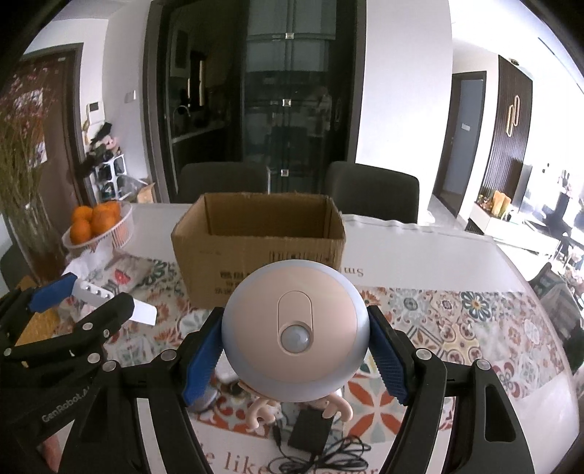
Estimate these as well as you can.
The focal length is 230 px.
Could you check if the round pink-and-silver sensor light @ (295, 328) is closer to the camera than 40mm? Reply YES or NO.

NO

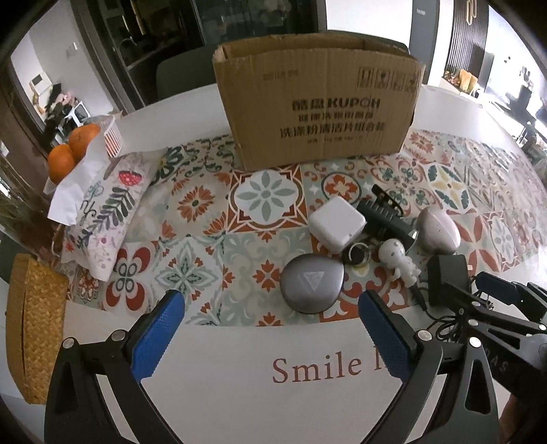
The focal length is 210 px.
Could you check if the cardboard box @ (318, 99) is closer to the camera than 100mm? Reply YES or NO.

NO

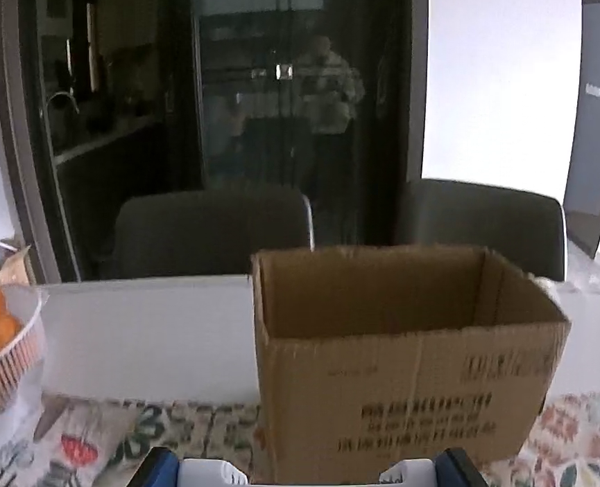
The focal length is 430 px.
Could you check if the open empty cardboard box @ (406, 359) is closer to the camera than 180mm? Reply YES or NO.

NO

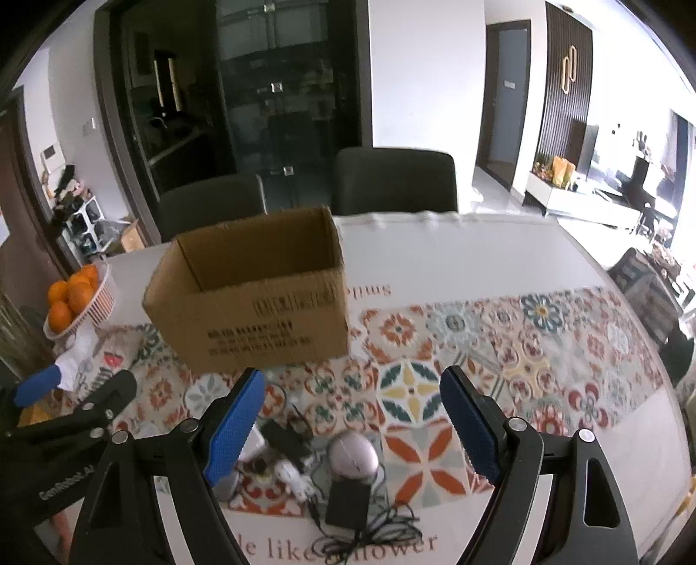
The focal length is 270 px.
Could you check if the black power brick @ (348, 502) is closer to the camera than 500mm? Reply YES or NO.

YES

